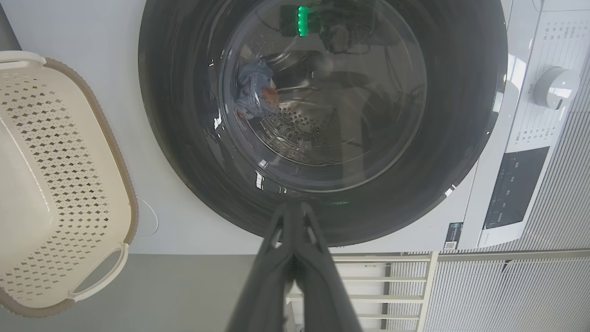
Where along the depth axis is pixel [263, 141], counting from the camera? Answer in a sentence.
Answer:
Measured from the camera, pixel [263, 141] is 0.472 metres away.
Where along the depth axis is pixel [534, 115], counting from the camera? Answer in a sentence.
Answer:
Measured from the camera, pixel [534, 115] is 0.383 metres away.
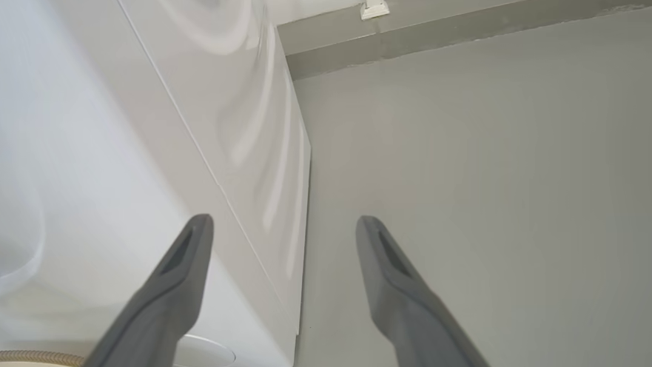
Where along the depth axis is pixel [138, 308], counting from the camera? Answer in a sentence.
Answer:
Measured from the camera, pixel [138, 308] is 0.070 metres away.
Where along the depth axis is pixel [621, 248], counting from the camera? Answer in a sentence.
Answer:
Measured from the camera, pixel [621, 248] is 0.490 metres away.
